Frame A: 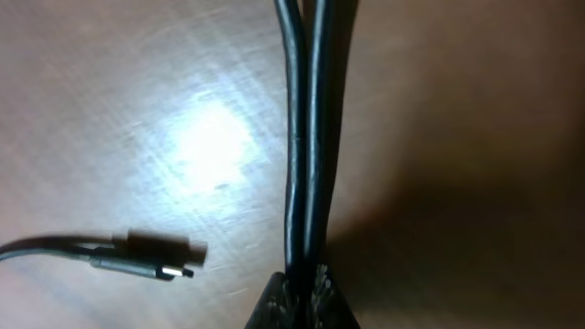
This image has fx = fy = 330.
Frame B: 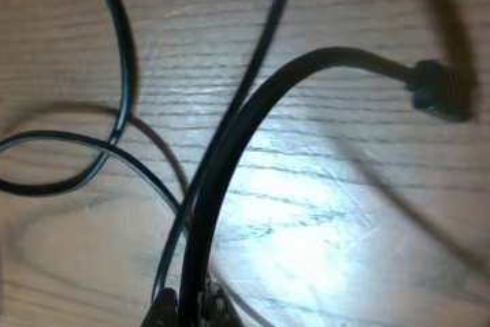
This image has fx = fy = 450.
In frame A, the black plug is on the left.
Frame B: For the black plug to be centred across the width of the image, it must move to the left.
